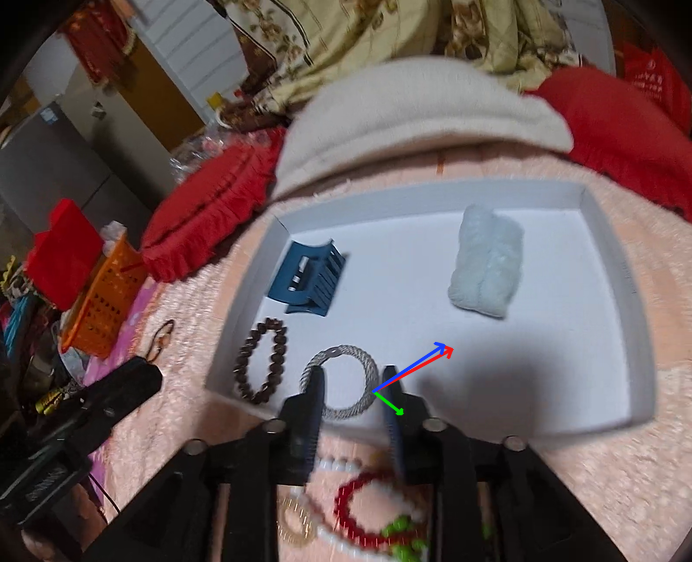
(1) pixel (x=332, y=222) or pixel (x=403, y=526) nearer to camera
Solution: pixel (x=403, y=526)
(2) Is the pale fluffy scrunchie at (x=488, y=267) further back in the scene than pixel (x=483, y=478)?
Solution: Yes
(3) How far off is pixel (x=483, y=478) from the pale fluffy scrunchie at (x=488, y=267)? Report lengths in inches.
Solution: 4.9 inches or so.
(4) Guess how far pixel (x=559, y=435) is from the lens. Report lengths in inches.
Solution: I'd estimate 4.0 inches.
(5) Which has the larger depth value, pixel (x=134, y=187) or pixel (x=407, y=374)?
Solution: The more distant is pixel (x=134, y=187).
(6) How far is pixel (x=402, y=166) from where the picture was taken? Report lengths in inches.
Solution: Around 12.6 inches.
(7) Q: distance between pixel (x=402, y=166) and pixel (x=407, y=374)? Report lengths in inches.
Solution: The distance is about 10.3 inches.
